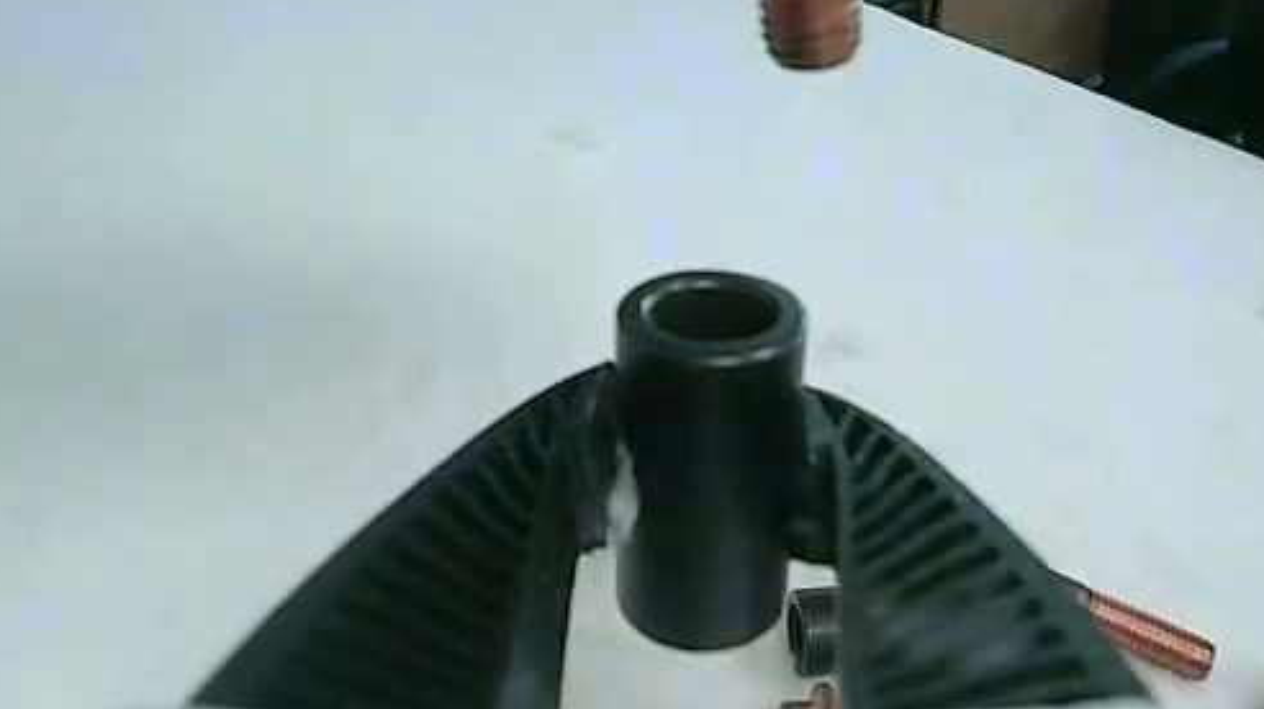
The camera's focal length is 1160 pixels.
- The black sleeve — real length, in cm? Reply in plain English.
- Based on the photo, the length of the black sleeve is estimated at 4.2 centimetres.
- Determine the physical width of the black sleeve. Give it in cm. Reply in plain English.
- The true width of the black sleeve is 1.9 centimetres.
- At what distance from the camera does the bolt appear, in cm? Reply in plain English.
- The z-distance from the camera to the bolt is 25.0 centimetres.
- Please estimate how far the bolt at (1144, 638) lies from the black sleeve at (712, 453). Give it in cm. Reply in plain English.
- The actual distance between the bolt and the black sleeve is close to 17.1 centimetres.
- Compute the depth of the black sleeve in camera coordinates. Give it in cm. Reply in plain English.
- The range from the camera to the black sleeve is 12.1 centimetres.
